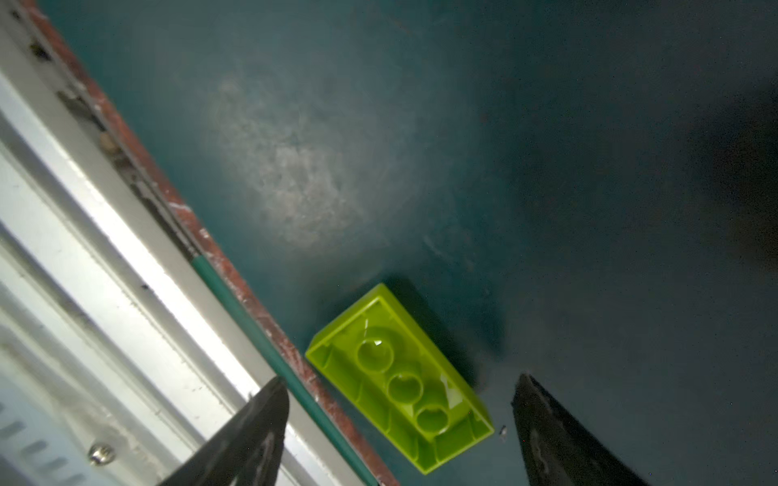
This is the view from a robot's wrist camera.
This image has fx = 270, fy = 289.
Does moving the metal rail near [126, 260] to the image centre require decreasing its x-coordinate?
No.
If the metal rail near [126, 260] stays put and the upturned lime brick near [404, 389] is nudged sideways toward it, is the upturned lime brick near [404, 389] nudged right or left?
Left.
